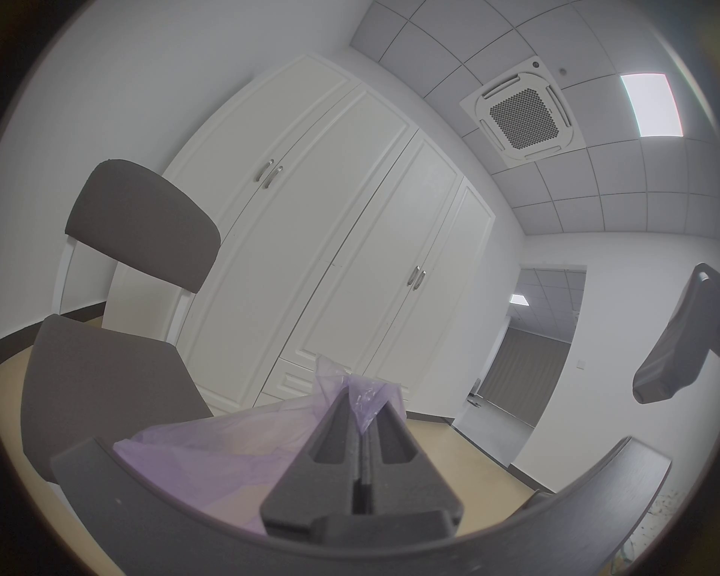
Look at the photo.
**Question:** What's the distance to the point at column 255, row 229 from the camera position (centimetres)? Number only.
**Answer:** 65.3

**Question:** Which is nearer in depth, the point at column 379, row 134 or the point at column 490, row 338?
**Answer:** point at column 379, row 134

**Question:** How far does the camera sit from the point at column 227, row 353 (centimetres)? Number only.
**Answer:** 65.7

